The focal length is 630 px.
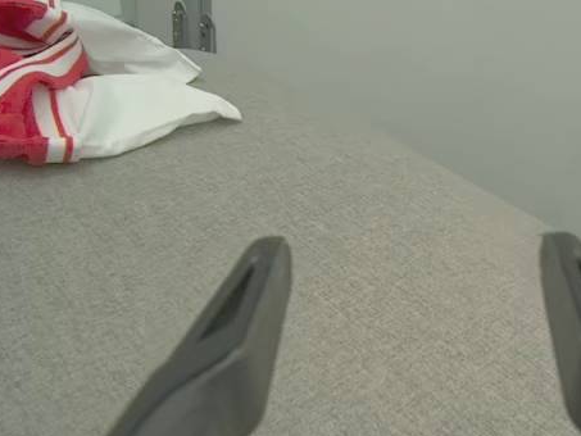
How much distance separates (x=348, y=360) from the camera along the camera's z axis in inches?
9.64

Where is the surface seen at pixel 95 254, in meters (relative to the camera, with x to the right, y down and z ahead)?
(-0.084, 0.016, 0.296)

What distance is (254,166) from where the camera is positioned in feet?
1.224

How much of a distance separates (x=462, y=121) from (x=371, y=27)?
6.03 inches

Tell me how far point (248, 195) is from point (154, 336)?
0.366ft

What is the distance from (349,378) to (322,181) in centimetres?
14.9

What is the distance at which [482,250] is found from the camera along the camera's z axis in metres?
0.314

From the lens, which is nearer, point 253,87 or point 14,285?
point 14,285

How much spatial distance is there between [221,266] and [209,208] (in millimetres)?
48

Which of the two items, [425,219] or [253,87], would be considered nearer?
[425,219]

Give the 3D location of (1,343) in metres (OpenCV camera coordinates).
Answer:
(-0.105, 0.046, 0.252)

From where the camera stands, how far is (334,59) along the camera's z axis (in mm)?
766

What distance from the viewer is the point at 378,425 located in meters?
0.221

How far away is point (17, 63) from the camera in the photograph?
0.382 meters

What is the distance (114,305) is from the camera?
26.8 cm

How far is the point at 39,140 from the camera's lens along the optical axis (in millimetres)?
345

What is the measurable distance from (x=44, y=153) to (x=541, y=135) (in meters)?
0.451

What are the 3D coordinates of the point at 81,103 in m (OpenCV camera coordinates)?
(-0.119, -0.067, 0.387)

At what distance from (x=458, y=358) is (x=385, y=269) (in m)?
0.061

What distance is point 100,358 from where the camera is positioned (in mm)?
244
